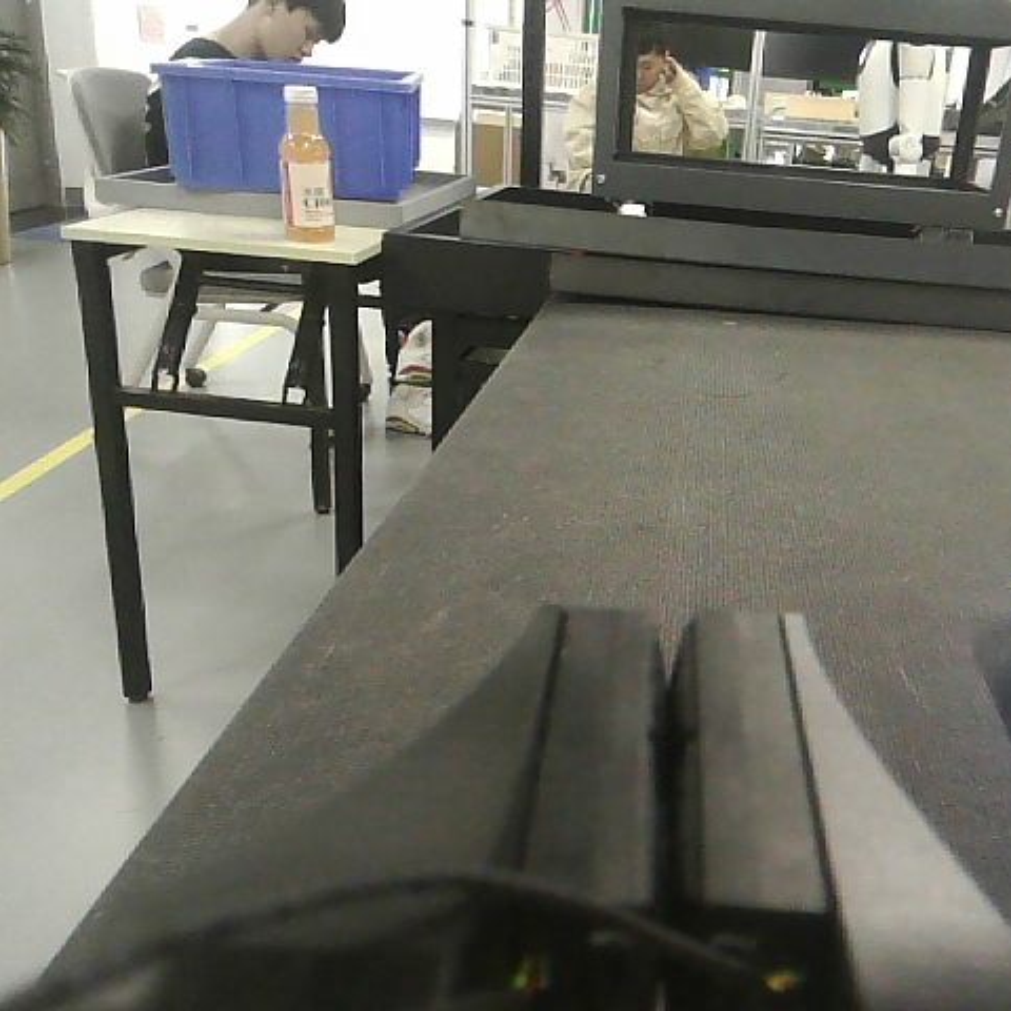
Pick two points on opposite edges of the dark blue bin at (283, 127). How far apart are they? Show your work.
Physical size: about 32.5 cm
Edges: (168, 120), (420, 136)
Apparent size = sqrt((420 - 168)^2 + (136 - 120)^2) = 253 px
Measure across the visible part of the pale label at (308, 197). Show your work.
Physical size: about 7.5 cm
Edges: (306, 163), (311, 226)
Apparent size = sqrt((311 - 306)^2 + (226 - 163)^2) = 63 px
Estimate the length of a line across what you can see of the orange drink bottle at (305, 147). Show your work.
Physical size: about 18.1 cm
Edges: (303, 86), (309, 240)
Apparent size = sqrt((309 - 303)^2 + (240 - 86)^2) = 154 px
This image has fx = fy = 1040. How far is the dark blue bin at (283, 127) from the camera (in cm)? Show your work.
Distance from the camera = focal length * physical size / apparent size = 1040 * 32.5 / 253 = 133.6 cm
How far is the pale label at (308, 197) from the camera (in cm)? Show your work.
Distance from the camera = focal length * physical size / apparent size = 1040 * 7.5 / 63 = 123.8 cm
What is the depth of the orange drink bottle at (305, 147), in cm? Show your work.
Distance from the camera = focal length * physical size / apparent size = 1040 * 18.1 / 154 = 122.2 cm
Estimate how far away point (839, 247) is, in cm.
100.2
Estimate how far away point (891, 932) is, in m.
0.069
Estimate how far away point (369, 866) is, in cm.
6.9
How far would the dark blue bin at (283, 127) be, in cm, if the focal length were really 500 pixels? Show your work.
Distance from the camera = focal length * physical size / apparent size = 500 * 32.5 / 253 = 64.2 cm
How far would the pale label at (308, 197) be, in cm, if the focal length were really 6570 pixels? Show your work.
Distance from the camera = focal length * physical size / apparent size = 6570 * 7.5 / 63 = 782.1 cm
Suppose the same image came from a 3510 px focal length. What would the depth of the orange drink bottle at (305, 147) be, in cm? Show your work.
Distance from the camera = focal length * physical size / apparent size = 3510 * 18.1 / 154 = 412.5 cm
